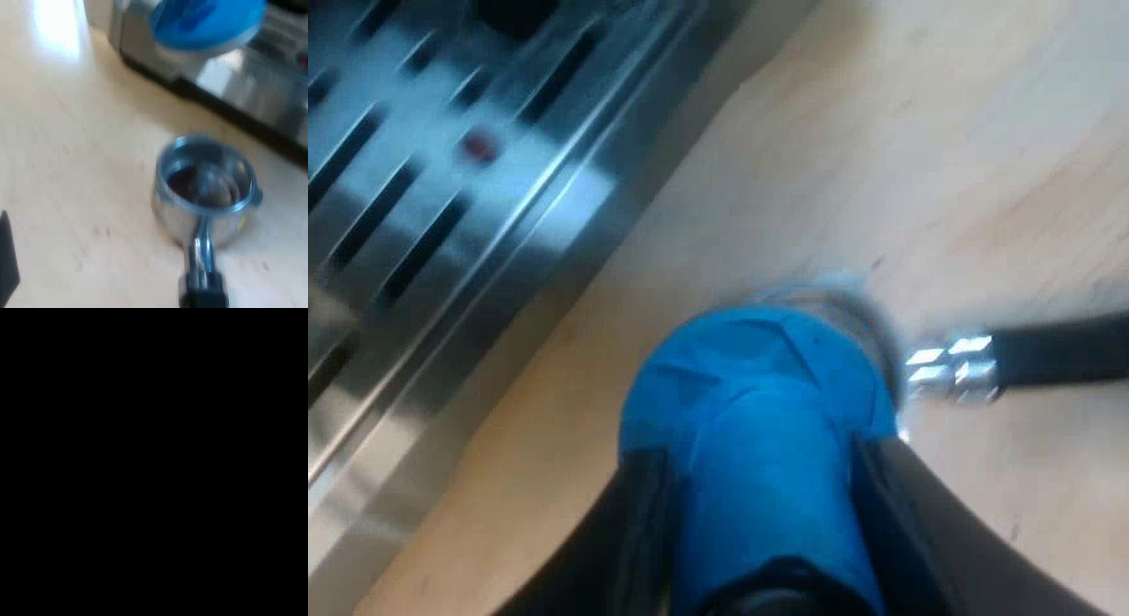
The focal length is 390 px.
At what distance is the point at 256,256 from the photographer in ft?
0.764

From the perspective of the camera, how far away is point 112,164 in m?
0.282

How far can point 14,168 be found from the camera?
0.282m

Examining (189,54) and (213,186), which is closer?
(189,54)

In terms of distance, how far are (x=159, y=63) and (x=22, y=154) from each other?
126mm

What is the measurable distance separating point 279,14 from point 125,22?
0.121 m

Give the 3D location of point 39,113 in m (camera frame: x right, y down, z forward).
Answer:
(-0.091, -0.032, 0.318)

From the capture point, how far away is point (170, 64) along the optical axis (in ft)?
1.009

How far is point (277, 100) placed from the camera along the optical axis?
256mm

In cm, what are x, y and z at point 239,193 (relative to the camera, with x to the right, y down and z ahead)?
(5.1, 2.3, 23.0)

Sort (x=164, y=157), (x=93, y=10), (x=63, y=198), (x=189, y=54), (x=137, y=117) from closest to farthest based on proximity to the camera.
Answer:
1. (x=189, y=54)
2. (x=164, y=157)
3. (x=63, y=198)
4. (x=137, y=117)
5. (x=93, y=10)

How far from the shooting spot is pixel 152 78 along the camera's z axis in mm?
341

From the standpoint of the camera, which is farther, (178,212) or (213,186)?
(213,186)

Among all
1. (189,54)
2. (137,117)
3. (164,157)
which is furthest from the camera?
(137,117)

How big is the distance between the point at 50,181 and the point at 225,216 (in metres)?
0.129

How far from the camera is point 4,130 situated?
1.009 ft

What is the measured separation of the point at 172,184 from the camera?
24.5 cm

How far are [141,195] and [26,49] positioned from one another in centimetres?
20.0

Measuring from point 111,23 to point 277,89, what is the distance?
158 millimetres

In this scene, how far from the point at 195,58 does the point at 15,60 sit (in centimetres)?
24.6

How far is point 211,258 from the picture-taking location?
0.694 ft

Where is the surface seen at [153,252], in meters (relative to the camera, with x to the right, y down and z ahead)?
(0.000, 0.060, 0.237)
